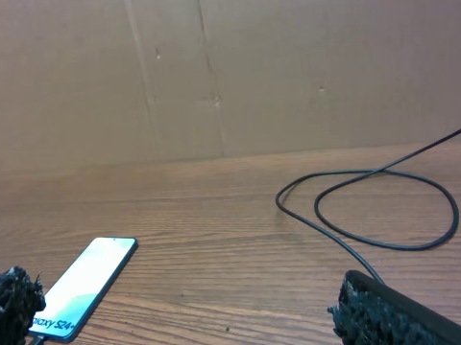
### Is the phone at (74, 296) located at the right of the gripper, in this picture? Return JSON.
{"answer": false}

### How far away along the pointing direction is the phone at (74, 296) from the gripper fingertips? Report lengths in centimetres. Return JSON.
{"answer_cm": 19.3}

